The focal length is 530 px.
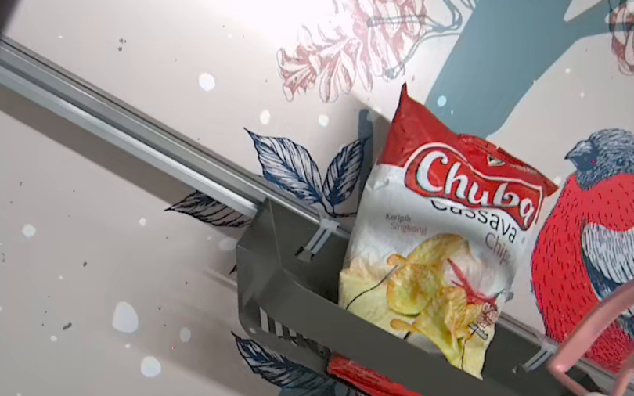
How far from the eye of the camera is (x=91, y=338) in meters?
0.522

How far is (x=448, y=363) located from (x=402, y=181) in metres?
0.151

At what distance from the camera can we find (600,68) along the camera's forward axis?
675mm

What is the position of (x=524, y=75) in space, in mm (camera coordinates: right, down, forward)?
(208, -120, 648)

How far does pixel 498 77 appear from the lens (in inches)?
25.14

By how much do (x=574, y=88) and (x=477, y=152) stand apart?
166 mm

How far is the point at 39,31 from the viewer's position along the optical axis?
17.71 inches

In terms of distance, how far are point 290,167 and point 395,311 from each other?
0.599ft

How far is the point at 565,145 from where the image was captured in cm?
67.9

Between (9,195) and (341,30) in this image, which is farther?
(341,30)

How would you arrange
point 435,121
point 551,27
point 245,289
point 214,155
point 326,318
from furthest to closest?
point 551,27, point 435,121, point 214,155, point 245,289, point 326,318

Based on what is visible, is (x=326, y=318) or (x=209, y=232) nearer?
(x=326, y=318)

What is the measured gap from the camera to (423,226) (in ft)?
1.623

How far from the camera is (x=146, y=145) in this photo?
1.528 feet

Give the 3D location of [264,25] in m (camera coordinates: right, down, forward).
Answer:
(-0.056, -0.160, 0.538)

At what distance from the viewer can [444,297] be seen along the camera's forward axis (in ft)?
1.536

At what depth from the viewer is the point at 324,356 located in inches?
16.95

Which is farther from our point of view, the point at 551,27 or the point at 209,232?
the point at 551,27

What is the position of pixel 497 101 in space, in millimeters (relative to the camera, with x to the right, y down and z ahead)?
(181, -95, 643)

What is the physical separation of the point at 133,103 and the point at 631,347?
0.656m

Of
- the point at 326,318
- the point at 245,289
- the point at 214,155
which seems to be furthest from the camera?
the point at 214,155

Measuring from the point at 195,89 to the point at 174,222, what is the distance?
0.130 m

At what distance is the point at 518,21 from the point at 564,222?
0.724ft
